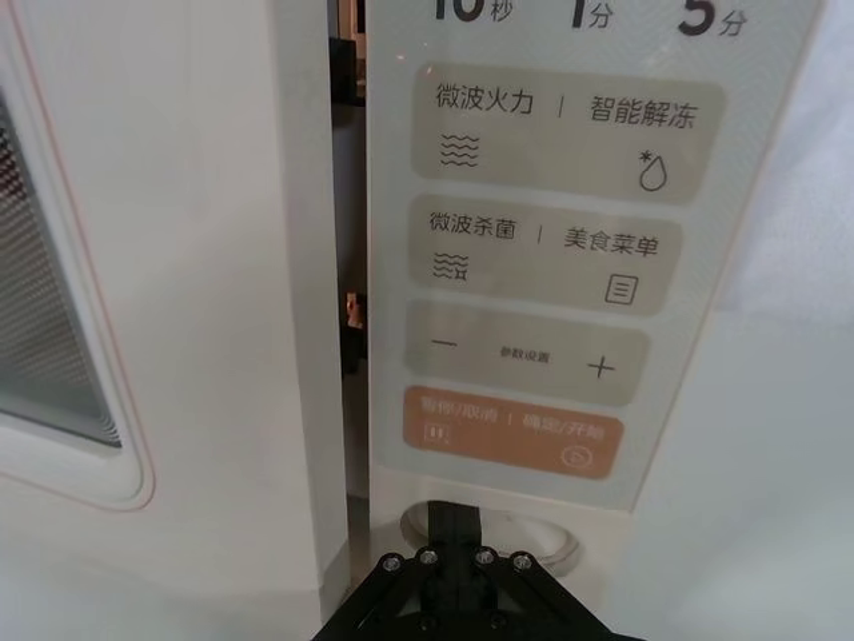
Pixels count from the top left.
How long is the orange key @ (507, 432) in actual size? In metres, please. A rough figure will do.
0.06 metres
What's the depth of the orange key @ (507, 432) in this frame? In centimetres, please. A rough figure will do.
14 centimetres
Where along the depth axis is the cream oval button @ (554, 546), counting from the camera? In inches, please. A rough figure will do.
6 inches
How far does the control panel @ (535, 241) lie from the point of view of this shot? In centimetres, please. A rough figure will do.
11 centimetres
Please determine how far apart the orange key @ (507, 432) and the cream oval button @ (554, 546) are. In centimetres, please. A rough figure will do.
5 centimetres
